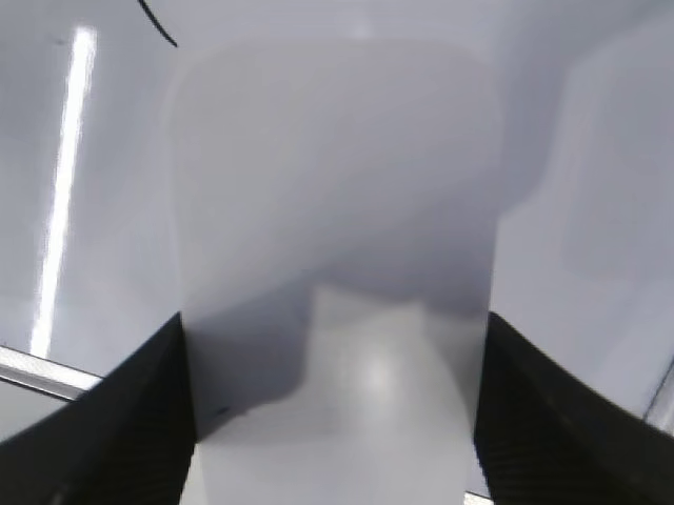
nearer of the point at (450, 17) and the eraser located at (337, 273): The eraser located at (337, 273).
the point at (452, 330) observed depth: 105 mm.
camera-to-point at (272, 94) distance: 90 mm.
